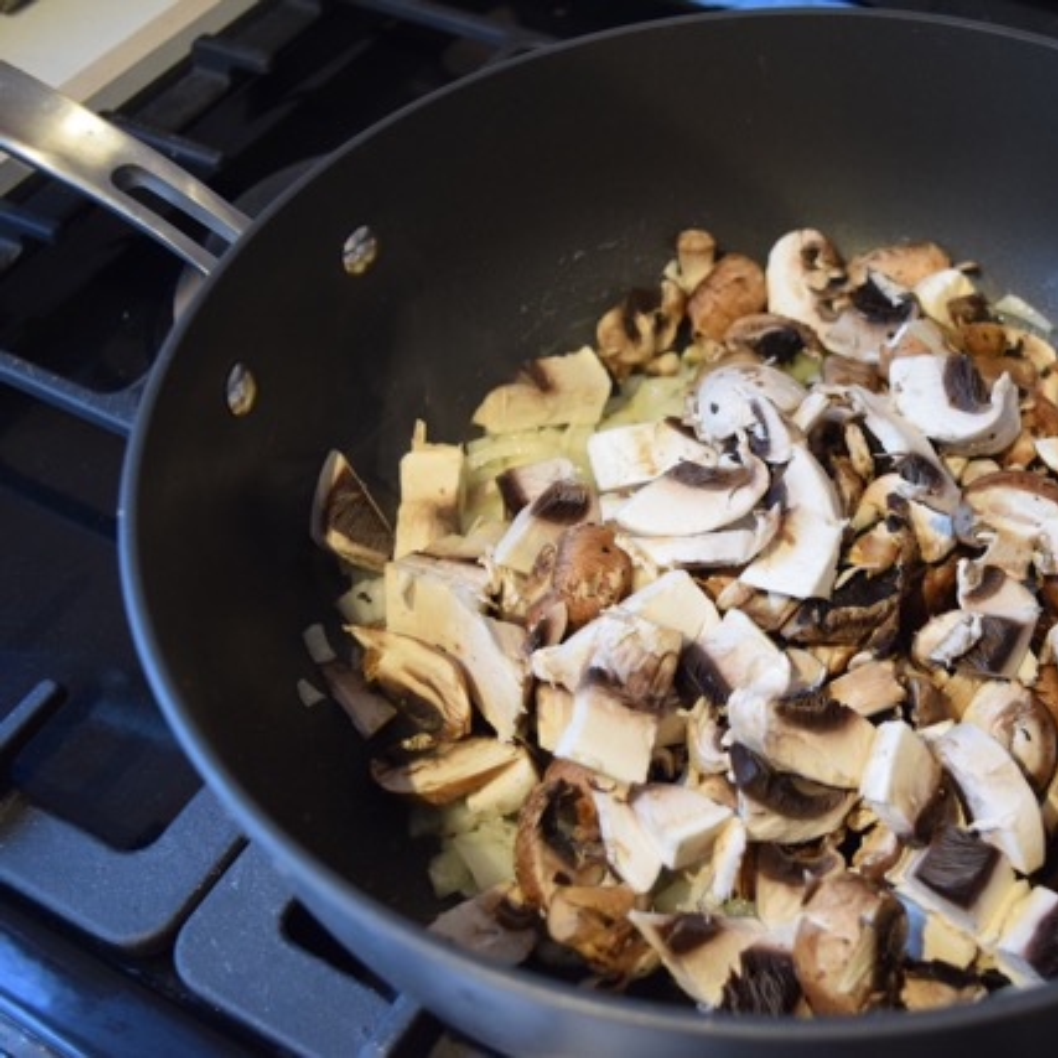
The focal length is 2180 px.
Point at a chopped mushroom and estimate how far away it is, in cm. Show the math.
Pixel: (848, 945)
Opposite edges: (843, 1012), (853, 873)
Span in pixels = √((853 − 843)² + (1012 − 873)²) = 139 px
Physical span ≈ 2.8 cm
Distance from the camera = focal length × physical span / span in pixels = 2180 × 2.8 / 139 = 43.9 cm
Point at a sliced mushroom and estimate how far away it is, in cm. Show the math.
Pixel: (462, 633)
Opposite edges: (400, 558), (526, 709)
Span in pixels = √((526 − 400)² + (709 − 558)²) = 197 px
Physical span ≈ 4.6 cm
Distance from the camera = focal length × physical span / span in pixels = 2180 × 4.6 / 197 = 50.9 cm
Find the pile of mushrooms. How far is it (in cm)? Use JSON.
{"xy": [823, 640], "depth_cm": 51.0}
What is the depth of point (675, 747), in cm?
49.9
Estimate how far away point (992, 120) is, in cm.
58.0
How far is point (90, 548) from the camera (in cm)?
52.9
